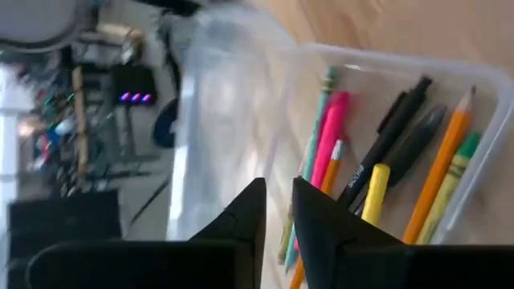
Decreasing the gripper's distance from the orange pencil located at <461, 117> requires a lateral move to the right.
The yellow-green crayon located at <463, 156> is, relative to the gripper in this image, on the right.
